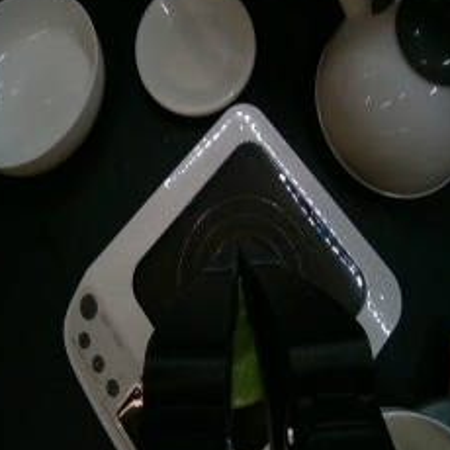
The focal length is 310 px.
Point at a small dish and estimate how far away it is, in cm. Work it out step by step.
Position in the image: (200, 42)
Edges: (135, 47), (255, 47)
Span in pixels = 255 − 135 = 120 px
Real span ≈ 9.6 cm
Distance = focal length × real span / span in pixels = 310 × 9.6 / 120 = 24.8 cm
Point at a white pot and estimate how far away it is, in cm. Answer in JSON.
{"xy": [404, 89], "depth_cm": 18.6}
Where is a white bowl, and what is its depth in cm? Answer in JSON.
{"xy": [32, 79], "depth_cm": 24.5}
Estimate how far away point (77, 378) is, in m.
0.197
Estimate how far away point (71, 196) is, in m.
0.227
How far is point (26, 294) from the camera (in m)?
0.210
